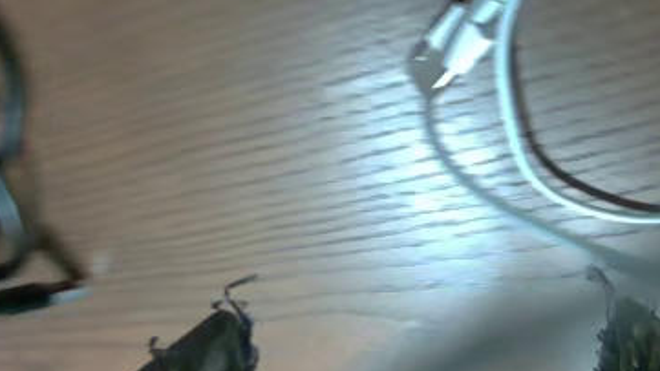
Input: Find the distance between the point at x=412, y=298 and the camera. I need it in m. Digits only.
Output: 0.219
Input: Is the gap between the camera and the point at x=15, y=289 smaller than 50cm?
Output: yes
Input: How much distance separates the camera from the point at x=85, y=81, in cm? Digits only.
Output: 20.4
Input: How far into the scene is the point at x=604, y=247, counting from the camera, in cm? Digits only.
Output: 18.4
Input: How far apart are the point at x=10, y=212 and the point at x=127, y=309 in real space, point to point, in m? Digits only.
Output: 0.060
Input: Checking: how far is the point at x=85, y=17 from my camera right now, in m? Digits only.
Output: 0.190
